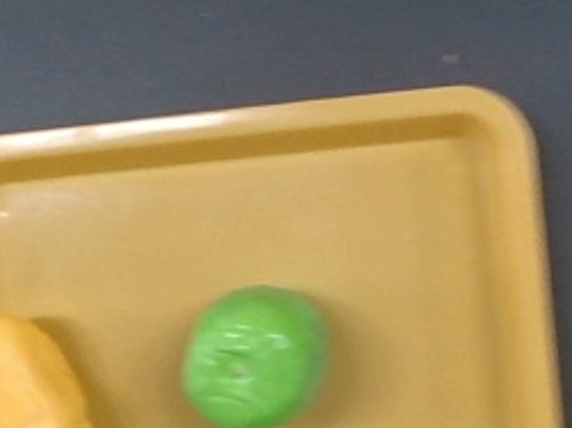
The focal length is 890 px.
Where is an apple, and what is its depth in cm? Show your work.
Location: (256, 360)
Edge pixels: (183, 359), (327, 359)
Apparent size = 327 - 183 = 144 px
Real size ≈ 7.1 cm
Distance = focal length * real size / apparent size = 890 * 7.1 / 144 = 43.9 cm
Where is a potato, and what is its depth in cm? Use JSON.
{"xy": [23, 394], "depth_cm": 44.8}
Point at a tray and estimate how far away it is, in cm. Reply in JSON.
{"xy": [493, 356], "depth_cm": 47.4}
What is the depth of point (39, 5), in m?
0.498
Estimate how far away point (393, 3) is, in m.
0.482
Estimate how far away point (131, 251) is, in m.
0.491
